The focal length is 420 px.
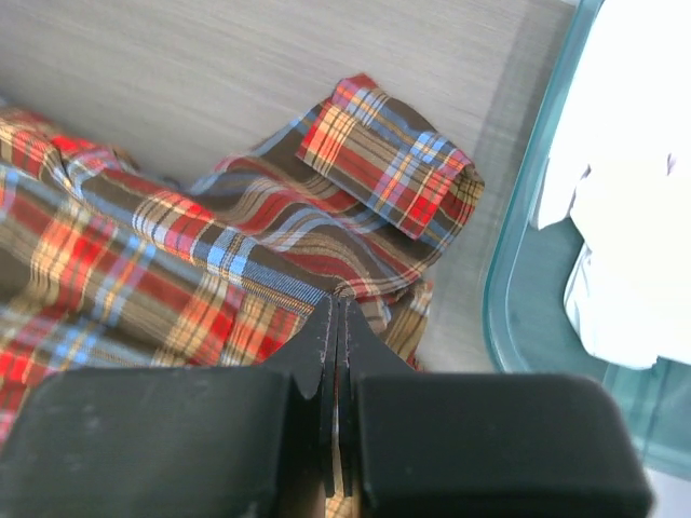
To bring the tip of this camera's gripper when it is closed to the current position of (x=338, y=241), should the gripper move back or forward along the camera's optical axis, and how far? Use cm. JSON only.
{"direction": "forward", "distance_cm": 13.1}

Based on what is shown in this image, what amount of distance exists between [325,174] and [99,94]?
207 mm

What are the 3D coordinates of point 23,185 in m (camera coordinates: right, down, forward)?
(-0.255, -0.058, 0.329)

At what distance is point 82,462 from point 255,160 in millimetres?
332

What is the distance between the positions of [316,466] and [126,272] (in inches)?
12.25

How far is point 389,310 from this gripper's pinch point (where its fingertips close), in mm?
176

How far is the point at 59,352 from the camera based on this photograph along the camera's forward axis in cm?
30.5

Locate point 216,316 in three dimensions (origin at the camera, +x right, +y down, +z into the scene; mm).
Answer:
(-102, 45, 329)

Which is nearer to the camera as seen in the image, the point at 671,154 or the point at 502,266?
the point at 502,266

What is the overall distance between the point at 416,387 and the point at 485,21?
1.425 feet

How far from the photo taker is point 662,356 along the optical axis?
13.12 inches

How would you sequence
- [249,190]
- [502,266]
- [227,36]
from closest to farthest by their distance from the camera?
[502,266] < [249,190] < [227,36]

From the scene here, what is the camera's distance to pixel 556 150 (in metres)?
0.318

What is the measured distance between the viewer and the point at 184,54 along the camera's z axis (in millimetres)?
365

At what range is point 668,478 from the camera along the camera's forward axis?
0.362 meters

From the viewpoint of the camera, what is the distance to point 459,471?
0.030 meters

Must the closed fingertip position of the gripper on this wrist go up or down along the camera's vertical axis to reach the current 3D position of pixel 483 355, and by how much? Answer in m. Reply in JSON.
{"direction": "down", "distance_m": 0.061}

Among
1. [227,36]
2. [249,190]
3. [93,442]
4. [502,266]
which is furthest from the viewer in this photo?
[227,36]

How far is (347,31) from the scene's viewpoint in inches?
14.78

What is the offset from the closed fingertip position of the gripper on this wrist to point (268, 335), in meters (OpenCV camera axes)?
(-0.057, 0.040, 0.173)

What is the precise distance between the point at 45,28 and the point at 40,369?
289 mm

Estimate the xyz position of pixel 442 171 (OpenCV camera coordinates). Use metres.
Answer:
(0.074, -0.068, 0.328)

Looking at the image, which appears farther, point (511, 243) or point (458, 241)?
point (458, 241)

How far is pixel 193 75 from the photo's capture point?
1.191 ft

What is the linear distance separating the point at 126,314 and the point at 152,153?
134mm

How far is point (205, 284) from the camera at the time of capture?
333 mm

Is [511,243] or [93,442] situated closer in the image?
[93,442]
